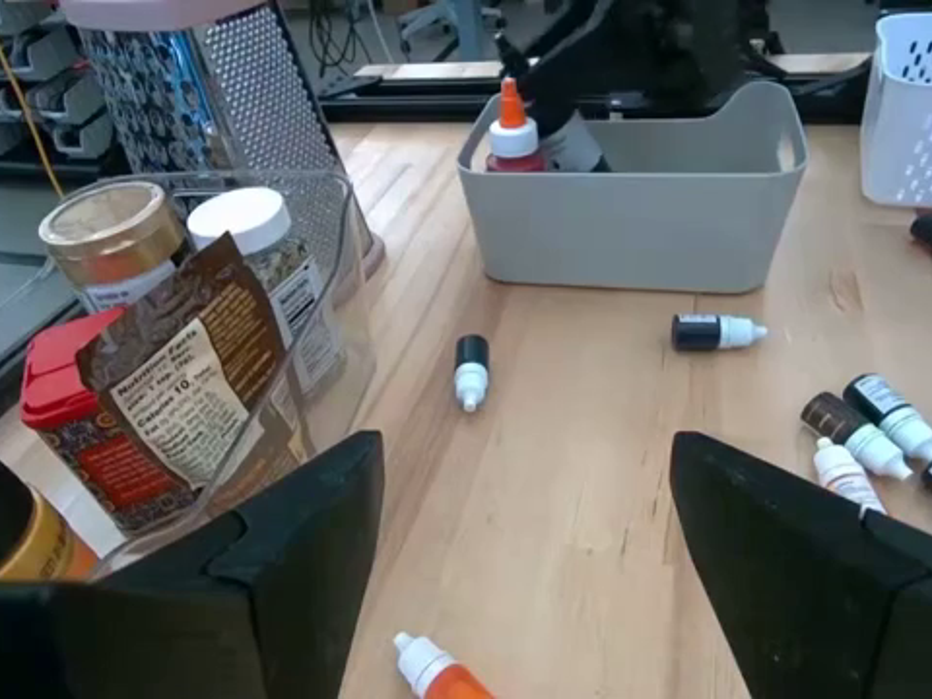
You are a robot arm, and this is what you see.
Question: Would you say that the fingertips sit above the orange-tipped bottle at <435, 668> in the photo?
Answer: yes

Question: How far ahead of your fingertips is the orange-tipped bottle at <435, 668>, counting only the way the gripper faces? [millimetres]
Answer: roughly 71 mm

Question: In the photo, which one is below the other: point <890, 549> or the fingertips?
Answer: point <890, 549>

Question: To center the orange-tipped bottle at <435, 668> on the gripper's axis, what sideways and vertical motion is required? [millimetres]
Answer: left 24 mm / down 121 mm

